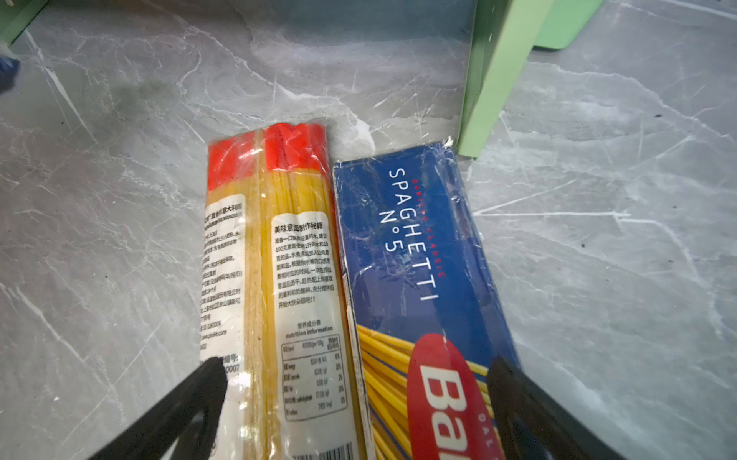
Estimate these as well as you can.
| depth reading for the spot at column 417, row 186 (metres) | 0.140 |
| real distance the spot at column 387, row 445 to the spot at column 80, row 390 (metres) | 0.189 |
| larger camera distance the spot at column 80, row 390 or the spot at column 423, row 38 | spot at column 423, row 38 |
| the spot at column 318, row 419 observed depth (metres) | 0.112 |
| real distance the spot at column 318, row 419 to the spot at column 125, row 439 (metres) | 0.072 |
| the spot at column 437, row 202 z-depth (metres) | 0.136 |
| front-most of the spot at column 387, row 445, the spot at column 125, row 439 | spot at column 125, row 439 |
| dist the spot at column 437, row 202 to the spot at column 423, row 38 (metres) | 0.163 |
